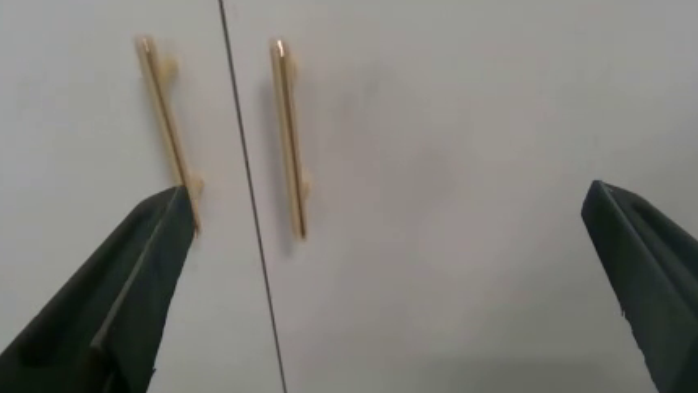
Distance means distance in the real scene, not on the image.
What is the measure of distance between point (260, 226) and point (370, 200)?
9.1 centimetres

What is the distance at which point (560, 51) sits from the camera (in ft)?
1.002

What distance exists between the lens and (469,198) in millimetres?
382

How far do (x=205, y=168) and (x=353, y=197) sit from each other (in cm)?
10.8

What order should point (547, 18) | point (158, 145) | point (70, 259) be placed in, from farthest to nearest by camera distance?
point (70, 259)
point (158, 145)
point (547, 18)

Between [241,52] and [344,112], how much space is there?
73mm

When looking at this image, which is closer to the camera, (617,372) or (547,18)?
(547,18)

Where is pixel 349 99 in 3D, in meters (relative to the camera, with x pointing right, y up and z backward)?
(0.001, 0.060, -0.335)

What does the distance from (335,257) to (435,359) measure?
0.175 meters

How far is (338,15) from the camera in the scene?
0.299 metres

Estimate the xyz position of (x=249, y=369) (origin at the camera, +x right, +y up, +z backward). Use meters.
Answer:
(-0.107, -0.185, -0.559)

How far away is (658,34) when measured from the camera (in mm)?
296

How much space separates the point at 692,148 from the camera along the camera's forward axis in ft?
1.124

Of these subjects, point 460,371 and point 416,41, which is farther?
point 460,371

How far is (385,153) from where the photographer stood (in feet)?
1.183

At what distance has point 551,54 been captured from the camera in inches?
12.10

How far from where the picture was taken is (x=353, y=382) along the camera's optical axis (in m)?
0.563

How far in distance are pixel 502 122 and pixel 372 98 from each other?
3.31 inches

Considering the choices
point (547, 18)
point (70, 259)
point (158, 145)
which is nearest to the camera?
point (547, 18)

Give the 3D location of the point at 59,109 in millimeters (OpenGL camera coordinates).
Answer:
(-193, 58, -356)

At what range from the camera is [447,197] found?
382mm

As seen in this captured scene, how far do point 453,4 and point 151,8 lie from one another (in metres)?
0.168
